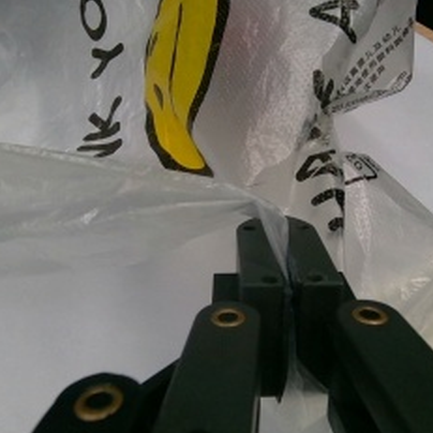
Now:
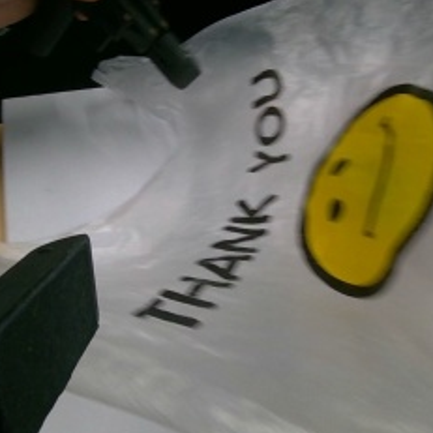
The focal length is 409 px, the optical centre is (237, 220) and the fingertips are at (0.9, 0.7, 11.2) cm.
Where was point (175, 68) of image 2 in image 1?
out of view
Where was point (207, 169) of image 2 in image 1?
[50, 86]
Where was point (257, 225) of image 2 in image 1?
[112, 136]
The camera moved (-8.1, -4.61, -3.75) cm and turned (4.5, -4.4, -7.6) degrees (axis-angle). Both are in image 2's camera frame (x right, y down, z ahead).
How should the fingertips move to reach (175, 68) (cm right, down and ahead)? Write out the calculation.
Match in image 1: out of view, so can't triangulate
Depth ≈ 32.1 cm
Right of the camera = (x - centre x) × depth / focal length = (175 - 237) × 32.1 / 409 = -4.9 cm
Down from the camera = (y - centre y) × depth / focal length = (68 - 220) × 32.1 / 409 = -11.9 cm
From the fingertips = (right, down, depth) - fingertips = (-4.9, -11.9, 32.1) - (0.9, 0.7, 11.2) = (-5.8, -12.6, 20.9) cm
Between the fingers? no
